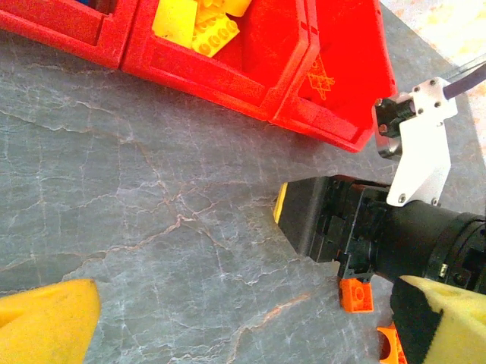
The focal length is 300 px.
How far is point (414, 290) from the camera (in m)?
0.08
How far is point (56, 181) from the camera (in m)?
0.18
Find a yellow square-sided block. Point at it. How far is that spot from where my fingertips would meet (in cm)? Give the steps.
Where the fingertips would meet: pixel (243, 293), depth ~ 9.4 cm
Yellow square-sided block: pixel (213, 33), depth ~ 26.4 cm
Ahead = object depth - fingertip depth = 26.4 - 9.4 = 17.0 cm
Right of the fingertips ~ -2.4 cm
Down from the fingertips ~ -16.7 cm
Total distance = sqrt(ahead**2 + right**2 + down**2) = sqrt(17.0**2 + (-2.4)**2 + (-16.7)**2) = 24.0 cm
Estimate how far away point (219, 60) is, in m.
0.27
